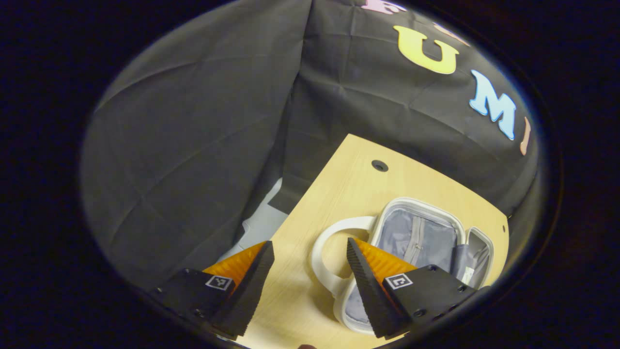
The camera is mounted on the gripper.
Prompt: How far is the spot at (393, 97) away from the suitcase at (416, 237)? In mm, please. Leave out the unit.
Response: 733

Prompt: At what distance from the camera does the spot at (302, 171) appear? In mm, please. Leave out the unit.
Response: 1149

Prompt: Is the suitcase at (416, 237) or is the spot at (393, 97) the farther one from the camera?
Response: spot at (393, 97)

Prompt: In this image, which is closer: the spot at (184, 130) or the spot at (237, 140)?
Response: spot at (184, 130)

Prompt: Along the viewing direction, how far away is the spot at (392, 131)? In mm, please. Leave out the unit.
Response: 716

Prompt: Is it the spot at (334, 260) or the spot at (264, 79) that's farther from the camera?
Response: spot at (264, 79)

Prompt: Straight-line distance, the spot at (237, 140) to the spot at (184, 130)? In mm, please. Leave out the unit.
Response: 267

